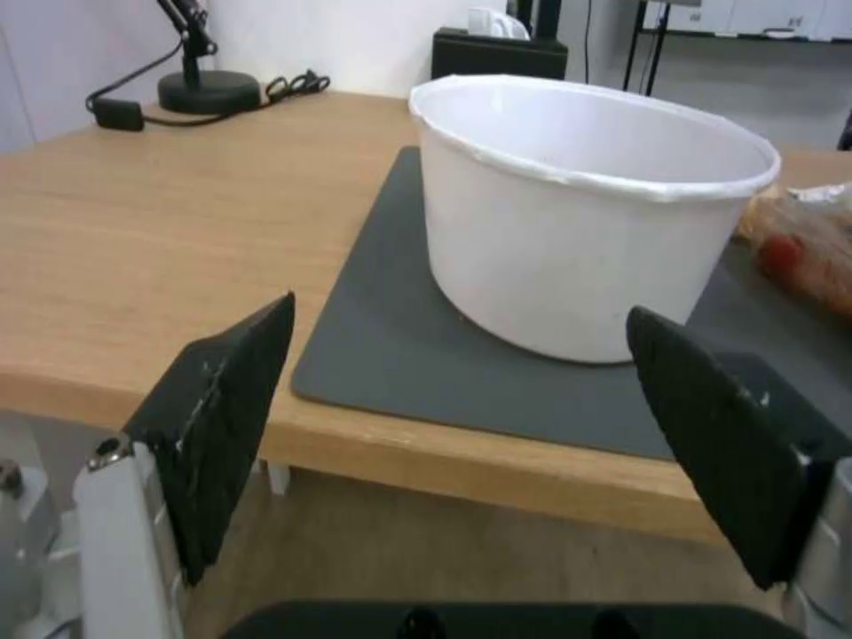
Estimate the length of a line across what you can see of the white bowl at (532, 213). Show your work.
True span: about 17.3 cm
Edge pixels: (425, 192), (721, 250)
Apparent span = sqrt((721 - 425)^2 + (250 - 192)^2) = 302 px
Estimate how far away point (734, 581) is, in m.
1.039
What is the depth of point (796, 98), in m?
2.535
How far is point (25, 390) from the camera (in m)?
0.243
